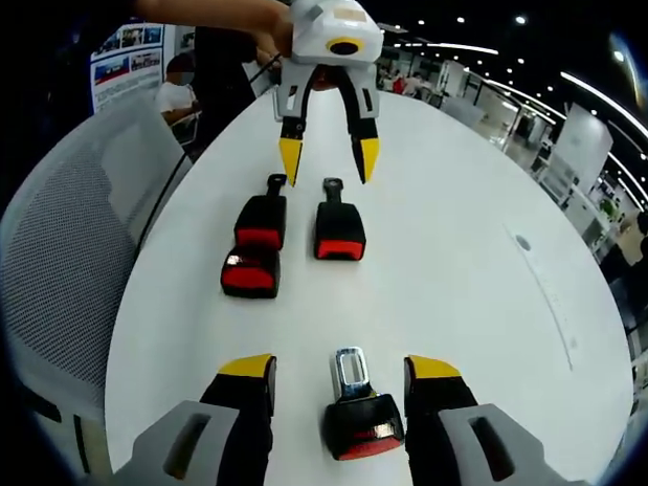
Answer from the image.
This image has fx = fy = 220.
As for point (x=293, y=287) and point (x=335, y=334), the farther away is point (x=293, y=287).
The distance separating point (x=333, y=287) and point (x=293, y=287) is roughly 3.8 cm.
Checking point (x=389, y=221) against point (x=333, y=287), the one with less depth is point (x=333, y=287).
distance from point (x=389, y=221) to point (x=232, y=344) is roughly 23.2 cm
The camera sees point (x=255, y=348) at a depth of 16.2 cm.
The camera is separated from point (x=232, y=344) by 16.1 cm.
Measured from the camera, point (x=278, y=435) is 11.5 cm away.
